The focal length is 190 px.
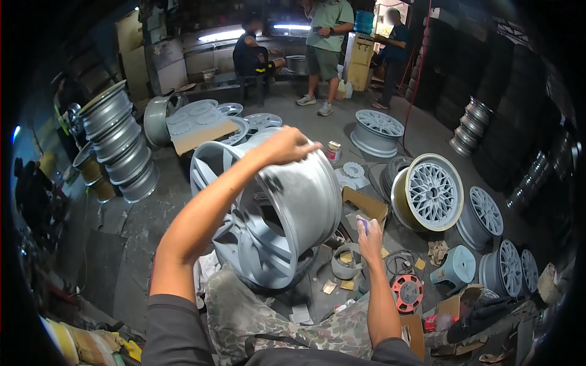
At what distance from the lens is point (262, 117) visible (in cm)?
160.9

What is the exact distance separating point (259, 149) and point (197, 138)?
838 millimetres

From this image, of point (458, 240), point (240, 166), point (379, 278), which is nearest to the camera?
point (240, 166)

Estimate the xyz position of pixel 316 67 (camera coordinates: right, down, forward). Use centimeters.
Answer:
(22.2, -149.0, 190.3)

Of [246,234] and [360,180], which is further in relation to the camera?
[360,180]

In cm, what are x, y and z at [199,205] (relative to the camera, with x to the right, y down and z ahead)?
(-14.8, 2.3, 25.4)

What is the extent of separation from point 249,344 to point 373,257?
0.423 m

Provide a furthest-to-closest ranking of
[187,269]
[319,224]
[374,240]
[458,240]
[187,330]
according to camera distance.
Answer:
1. [458,240]
2. [319,224]
3. [374,240]
4. [187,269]
5. [187,330]

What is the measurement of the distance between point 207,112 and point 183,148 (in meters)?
0.465

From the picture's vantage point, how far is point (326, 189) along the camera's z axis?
0.596 m

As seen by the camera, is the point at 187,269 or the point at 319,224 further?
the point at 319,224

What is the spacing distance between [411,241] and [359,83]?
96.97 inches

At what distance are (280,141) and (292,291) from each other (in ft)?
2.433

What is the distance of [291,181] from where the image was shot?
516mm

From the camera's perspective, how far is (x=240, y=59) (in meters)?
1.596

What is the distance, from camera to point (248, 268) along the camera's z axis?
0.656 meters

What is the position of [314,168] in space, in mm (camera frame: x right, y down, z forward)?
(50, -68, 584)

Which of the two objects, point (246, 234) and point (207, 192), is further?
point (246, 234)

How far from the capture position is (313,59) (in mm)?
1741

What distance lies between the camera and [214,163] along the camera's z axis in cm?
53.0

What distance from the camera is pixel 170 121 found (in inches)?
43.74

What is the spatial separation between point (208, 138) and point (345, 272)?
1.019 meters

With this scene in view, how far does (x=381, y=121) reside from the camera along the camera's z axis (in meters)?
1.590
